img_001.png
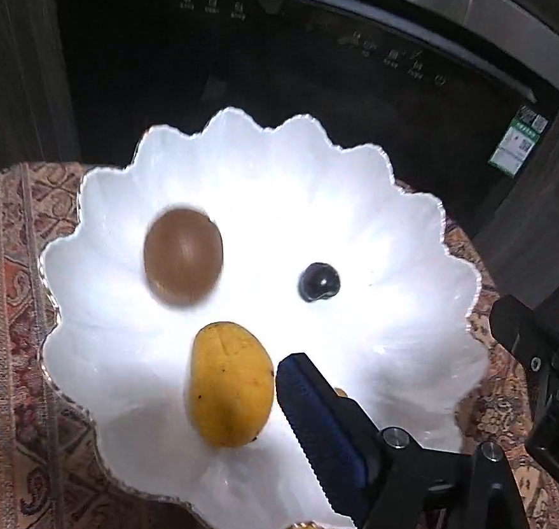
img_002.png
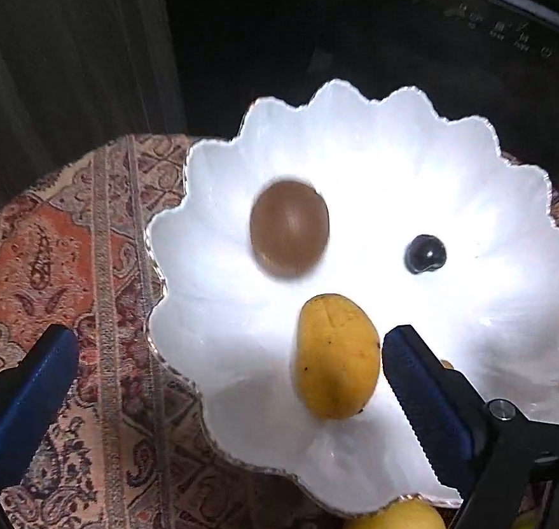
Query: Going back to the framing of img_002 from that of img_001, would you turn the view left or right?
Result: Left.
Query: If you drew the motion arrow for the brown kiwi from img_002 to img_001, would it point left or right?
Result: Left.
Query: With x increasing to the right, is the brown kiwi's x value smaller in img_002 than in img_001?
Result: No.
